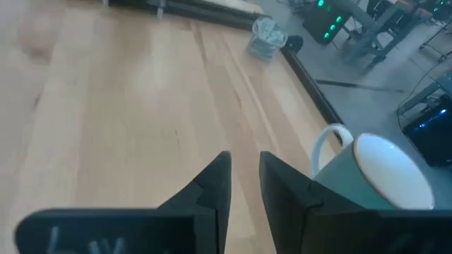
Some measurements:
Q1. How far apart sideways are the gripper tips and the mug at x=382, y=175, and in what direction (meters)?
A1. Should be 0.150 m to the right.

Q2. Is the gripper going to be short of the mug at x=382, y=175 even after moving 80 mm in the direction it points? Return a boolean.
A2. true

